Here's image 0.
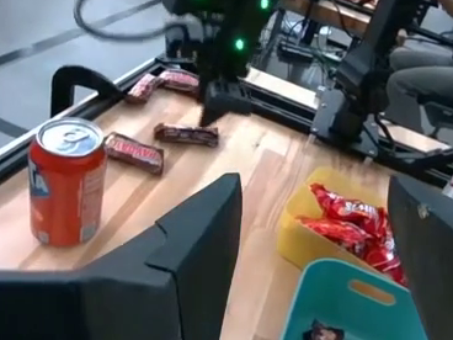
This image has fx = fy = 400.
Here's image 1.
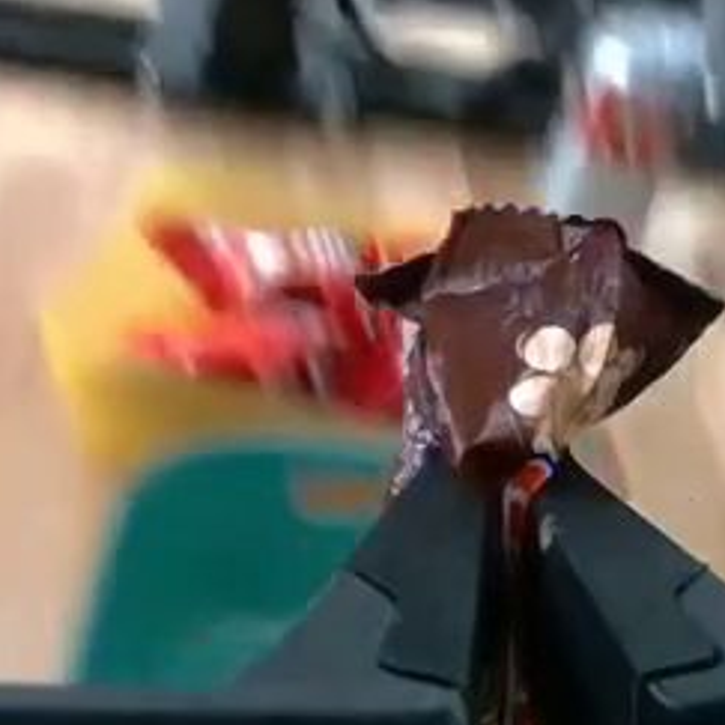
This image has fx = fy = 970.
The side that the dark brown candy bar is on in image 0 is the left.
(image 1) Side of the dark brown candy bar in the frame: right.
